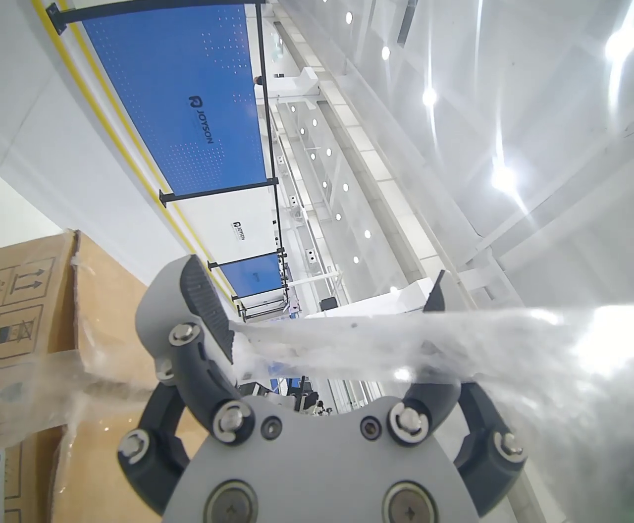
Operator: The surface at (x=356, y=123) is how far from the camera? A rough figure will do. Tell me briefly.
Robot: Close to 33 ft.
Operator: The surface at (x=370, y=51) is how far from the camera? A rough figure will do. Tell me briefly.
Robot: Close to 29 ft.
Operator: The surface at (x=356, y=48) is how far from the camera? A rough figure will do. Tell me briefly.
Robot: Close to 31 ft.
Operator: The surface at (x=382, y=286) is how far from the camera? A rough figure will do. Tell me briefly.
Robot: Close to 30 ft.
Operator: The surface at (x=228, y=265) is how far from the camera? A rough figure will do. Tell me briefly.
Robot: Close to 12 ft.
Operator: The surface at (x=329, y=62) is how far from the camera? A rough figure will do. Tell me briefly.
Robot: Close to 33 ft.
